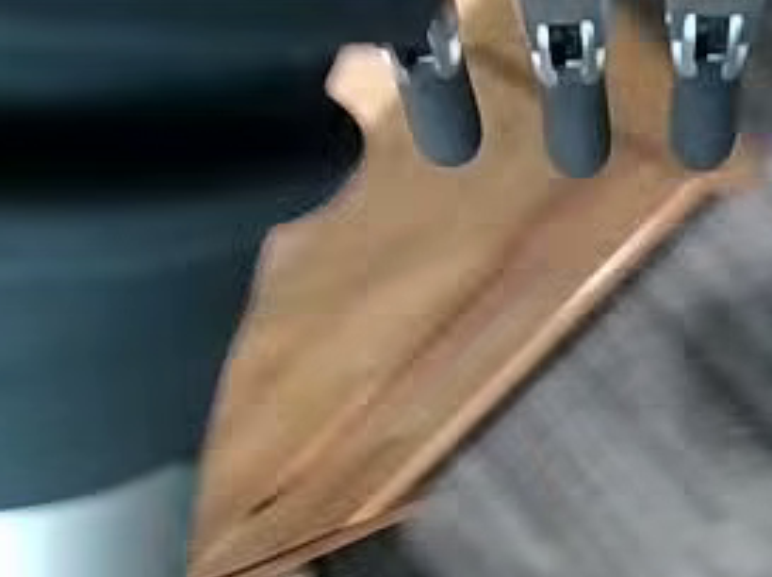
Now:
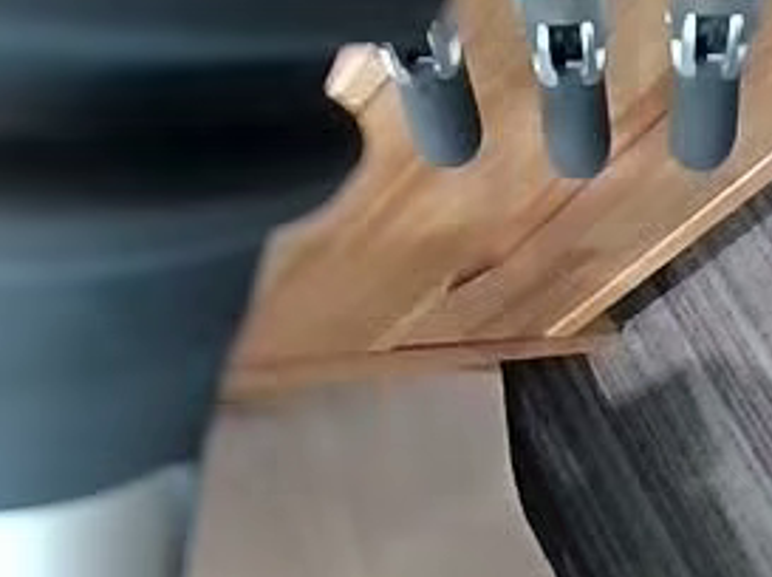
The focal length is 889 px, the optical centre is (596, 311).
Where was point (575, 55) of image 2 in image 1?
on the gripper
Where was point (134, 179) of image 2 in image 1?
on the gripper
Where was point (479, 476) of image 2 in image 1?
out of view
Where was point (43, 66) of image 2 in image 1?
on the gripper
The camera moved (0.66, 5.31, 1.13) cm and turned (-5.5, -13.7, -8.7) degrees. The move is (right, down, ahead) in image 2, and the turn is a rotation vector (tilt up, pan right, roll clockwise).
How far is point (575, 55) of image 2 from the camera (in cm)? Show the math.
Match in image 1: it moves with the camera, so can't triangulate
Estimated depth ≈ 15.5 cm
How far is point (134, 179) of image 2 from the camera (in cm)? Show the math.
Match in image 1: it moves with the camera, so can't triangulate
Estimated depth ≈ 5.3 cm
